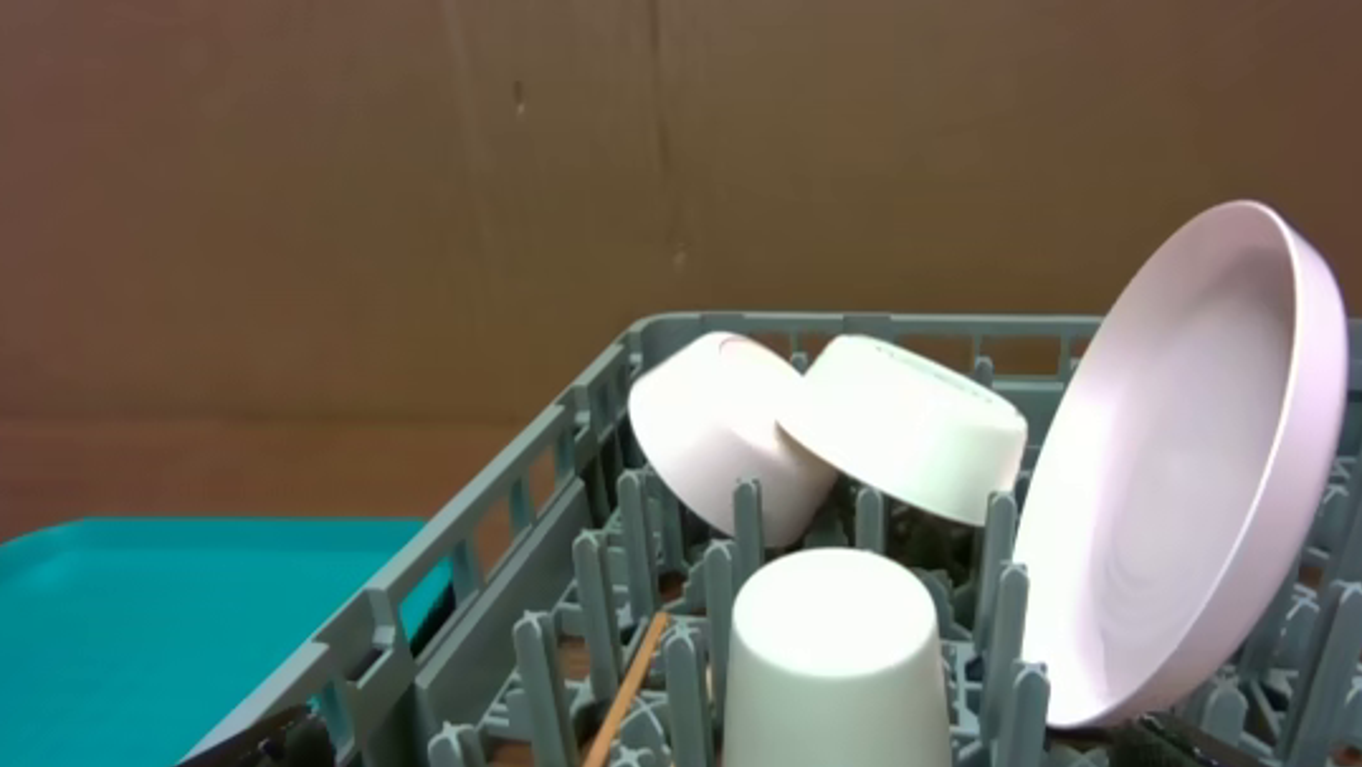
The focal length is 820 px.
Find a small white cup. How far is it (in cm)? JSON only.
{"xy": [836, 687], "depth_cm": 20.2}
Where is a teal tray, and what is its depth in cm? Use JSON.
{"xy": [105, 634], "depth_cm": 43.0}
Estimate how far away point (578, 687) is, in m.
0.350
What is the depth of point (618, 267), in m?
0.598
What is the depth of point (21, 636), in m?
0.432
